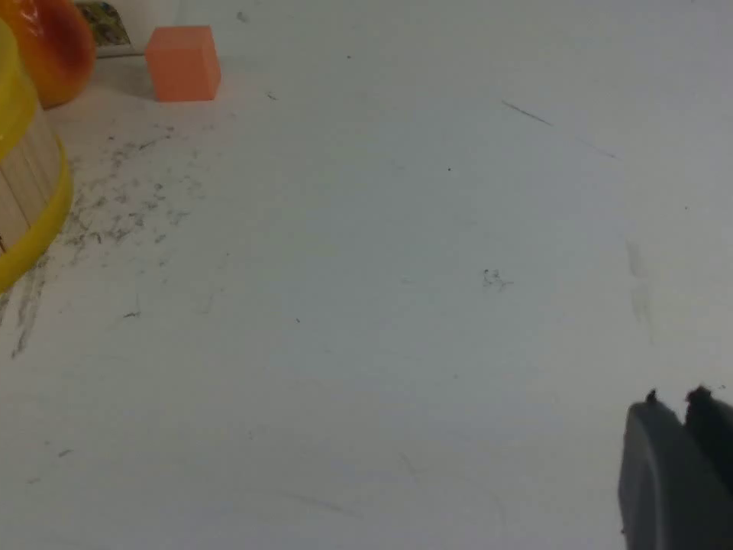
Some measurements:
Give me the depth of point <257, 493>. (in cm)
24.5cm.

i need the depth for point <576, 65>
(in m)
0.462m.

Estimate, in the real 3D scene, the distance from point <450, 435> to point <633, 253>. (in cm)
13.4cm.

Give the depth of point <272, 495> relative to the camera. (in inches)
9.6in.

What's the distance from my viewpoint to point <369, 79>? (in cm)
46.7cm.

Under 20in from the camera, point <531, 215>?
Yes.

